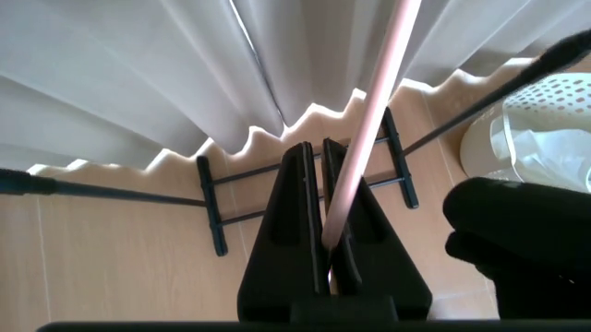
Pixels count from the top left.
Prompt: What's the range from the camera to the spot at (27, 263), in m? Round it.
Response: 1.28

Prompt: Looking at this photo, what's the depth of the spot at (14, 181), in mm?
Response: 410

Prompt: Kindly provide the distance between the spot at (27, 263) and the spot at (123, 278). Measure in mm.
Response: 444

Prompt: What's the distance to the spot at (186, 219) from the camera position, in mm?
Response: 1272

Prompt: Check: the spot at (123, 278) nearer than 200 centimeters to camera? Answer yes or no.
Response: yes

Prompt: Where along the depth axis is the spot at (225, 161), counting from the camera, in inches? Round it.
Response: 51

